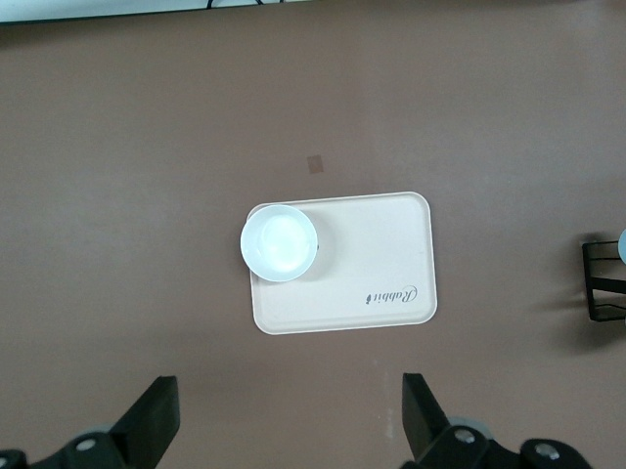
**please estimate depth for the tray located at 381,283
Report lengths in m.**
Approx. 0.634 m.

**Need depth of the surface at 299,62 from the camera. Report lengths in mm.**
Approx. 642 mm.

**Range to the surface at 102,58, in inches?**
Approx. 25.7 in.

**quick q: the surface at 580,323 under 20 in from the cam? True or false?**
False.

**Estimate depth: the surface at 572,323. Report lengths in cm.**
Approx. 62.7 cm.

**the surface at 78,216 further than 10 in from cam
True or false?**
True.

